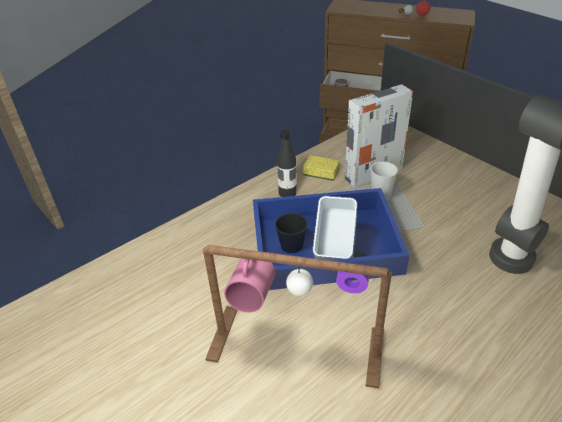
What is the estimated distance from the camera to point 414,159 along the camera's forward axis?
181.7 centimetres

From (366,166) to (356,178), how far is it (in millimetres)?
53

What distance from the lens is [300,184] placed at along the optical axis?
172.4cm

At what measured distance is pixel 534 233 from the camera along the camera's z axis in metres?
1.28

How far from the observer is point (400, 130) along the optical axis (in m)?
1.65

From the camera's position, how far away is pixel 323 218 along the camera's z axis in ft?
4.81

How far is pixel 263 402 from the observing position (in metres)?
1.12

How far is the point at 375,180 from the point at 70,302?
0.93m

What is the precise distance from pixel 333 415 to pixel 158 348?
447 millimetres

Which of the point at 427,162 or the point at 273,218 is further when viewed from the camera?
the point at 427,162

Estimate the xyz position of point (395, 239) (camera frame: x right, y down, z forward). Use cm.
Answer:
(32.2, 7.8, 140.6)

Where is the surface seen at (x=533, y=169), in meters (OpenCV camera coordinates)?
(0.596, -0.098, 1.164)

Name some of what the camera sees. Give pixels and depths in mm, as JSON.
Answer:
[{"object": "bottle", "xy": [286, 167], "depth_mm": 1589}, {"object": "sponge", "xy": [321, 167], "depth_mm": 1726}, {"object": "mug", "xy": [246, 292], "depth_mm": 1151}, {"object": "box", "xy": [376, 131], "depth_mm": 1601}]

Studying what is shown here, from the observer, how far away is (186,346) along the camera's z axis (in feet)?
4.08

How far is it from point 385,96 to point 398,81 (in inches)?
16.93

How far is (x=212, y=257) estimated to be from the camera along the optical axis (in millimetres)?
1087

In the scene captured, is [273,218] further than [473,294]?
Yes
